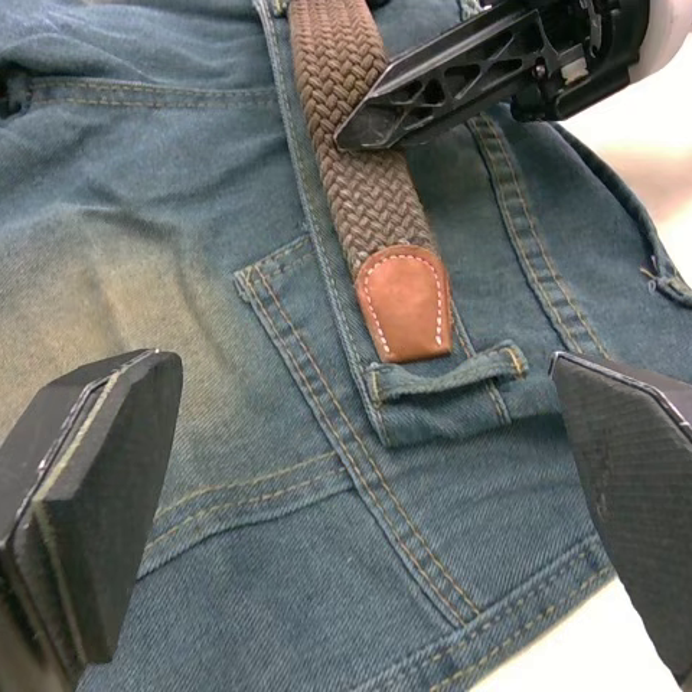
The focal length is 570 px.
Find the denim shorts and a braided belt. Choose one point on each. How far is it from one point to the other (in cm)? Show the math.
Denim shorts: at (98, 188), depth ≈ 18.8 cm
Braided belt: at (339, 51), depth ≈ 18.5 cm
Difference in the image plane ≈ 9.2 cm
Depth difference = 18.8 - 18.5 = 0.3 cm
Total distance = √(difference in the image plane² + depth difference²) = √(9.2² + 0.3²) = 9.2 cm
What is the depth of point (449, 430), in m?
0.150
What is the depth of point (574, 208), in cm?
19.4
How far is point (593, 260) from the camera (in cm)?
18.7
